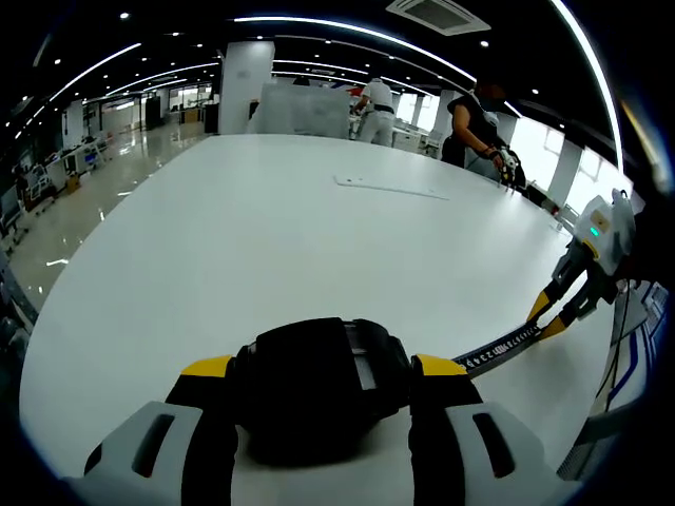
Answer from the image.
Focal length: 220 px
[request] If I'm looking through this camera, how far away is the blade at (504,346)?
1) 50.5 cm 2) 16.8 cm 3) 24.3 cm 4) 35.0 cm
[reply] 2) 16.8 cm
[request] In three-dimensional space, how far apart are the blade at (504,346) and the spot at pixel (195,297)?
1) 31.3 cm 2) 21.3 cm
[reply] 1) 31.3 cm
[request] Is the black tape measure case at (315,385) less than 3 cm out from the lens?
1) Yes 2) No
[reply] 2) No
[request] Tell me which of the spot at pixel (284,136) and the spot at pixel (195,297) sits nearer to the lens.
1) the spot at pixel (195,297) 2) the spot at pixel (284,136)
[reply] 1) the spot at pixel (195,297)
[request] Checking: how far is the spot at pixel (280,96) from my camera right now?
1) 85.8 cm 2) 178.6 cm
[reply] 1) 85.8 cm
